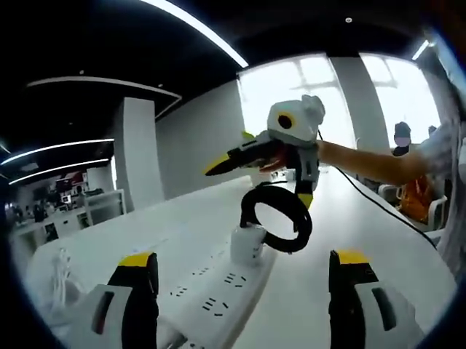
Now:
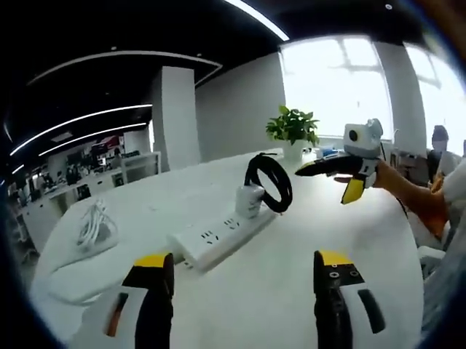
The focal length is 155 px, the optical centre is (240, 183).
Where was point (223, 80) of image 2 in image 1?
[182, 112]
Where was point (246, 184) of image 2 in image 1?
[243, 225]
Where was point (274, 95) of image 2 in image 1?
[234, 124]
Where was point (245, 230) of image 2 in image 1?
[253, 284]
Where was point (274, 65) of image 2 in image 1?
[233, 93]
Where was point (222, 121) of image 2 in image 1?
[183, 155]
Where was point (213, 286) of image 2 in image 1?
out of view
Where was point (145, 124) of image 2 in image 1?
[108, 160]
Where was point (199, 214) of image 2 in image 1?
[181, 266]
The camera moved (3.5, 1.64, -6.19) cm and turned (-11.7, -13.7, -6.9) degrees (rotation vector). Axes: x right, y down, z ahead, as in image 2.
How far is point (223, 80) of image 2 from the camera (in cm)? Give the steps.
In image 1: (182, 112)
Lens distortion: too large to triangulate
Estimated depth ≈ 274.9 cm
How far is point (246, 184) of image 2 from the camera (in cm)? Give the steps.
In image 1: (243, 225)
Lens distortion: small
Corrected for the turn = (243, 225) rotated by (11.7, 13.7, 6.9) degrees = (277, 195)
Parallax in x = 277 - 246 = 31 px
Pixels from centre = 277 - 240 = 37 px
Depth = (focal length × move right - pixels from centre × move ahead) / parallax = (155 × 3.5 - 37 × (-6.19)) / 31 = (542.5 - (-229.03)) / 31 = 771.53 / 31 = 24.9 cm
